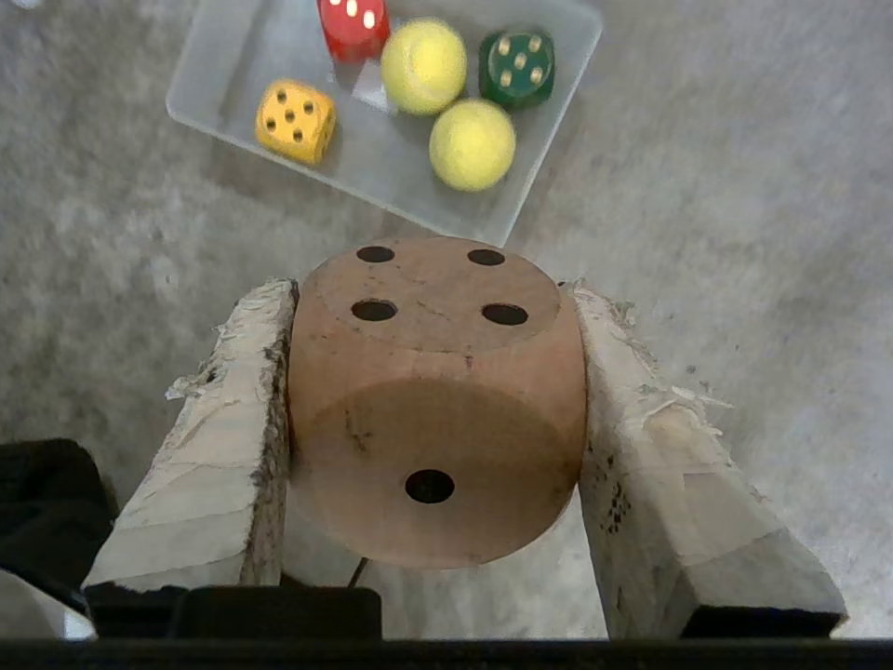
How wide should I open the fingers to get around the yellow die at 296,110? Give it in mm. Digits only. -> 57
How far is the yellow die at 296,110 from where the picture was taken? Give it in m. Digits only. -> 0.439
